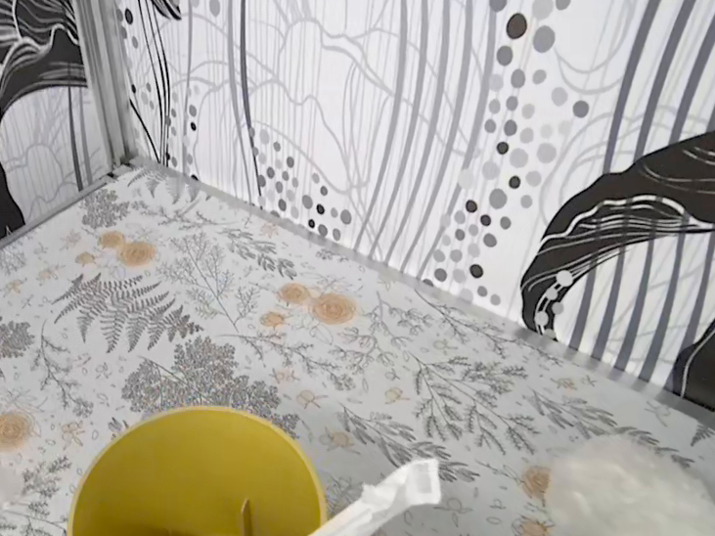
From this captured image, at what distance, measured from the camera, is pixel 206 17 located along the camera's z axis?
69.1cm

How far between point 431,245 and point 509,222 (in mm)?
76

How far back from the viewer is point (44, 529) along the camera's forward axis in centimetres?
41.4

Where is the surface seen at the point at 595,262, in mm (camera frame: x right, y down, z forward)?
(173, 1, 588)

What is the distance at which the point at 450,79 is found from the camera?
1.928 feet

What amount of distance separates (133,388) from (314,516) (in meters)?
0.287

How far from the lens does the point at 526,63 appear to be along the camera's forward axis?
55.2 cm

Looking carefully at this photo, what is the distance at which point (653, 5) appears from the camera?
49.7 cm

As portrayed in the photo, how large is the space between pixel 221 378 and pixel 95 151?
43.6 cm

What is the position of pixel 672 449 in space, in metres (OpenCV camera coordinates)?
(0.210, 0.123, 0.526)

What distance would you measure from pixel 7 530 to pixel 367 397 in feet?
0.961

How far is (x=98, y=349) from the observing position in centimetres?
55.4

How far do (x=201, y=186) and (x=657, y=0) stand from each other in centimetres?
45.2

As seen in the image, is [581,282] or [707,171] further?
[581,282]

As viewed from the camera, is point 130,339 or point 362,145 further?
point 362,145

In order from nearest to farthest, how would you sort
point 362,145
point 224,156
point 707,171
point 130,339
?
1. point 707,171
2. point 130,339
3. point 362,145
4. point 224,156

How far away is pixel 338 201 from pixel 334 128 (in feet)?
0.226

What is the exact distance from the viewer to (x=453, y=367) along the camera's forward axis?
573mm

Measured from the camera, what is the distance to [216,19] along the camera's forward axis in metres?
0.685

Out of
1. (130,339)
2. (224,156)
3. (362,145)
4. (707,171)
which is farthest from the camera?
(224,156)

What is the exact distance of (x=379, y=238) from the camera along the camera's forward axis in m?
0.691

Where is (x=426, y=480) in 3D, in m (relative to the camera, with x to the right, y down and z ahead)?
(0.021, 0.066, 0.225)
